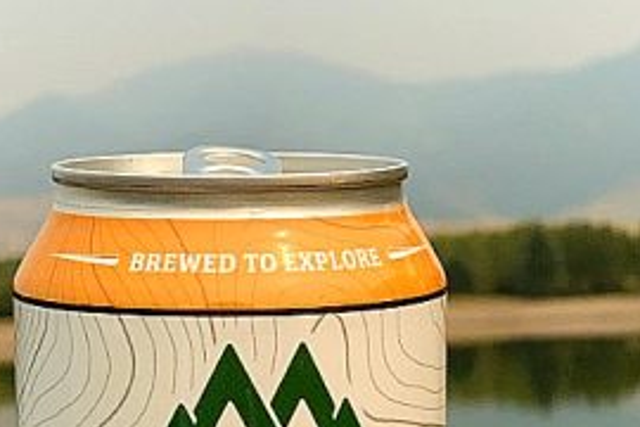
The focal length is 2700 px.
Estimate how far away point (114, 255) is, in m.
0.395
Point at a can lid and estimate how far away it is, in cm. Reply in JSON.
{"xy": [226, 174], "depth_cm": 39.5}
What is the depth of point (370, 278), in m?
0.397
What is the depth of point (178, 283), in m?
0.391
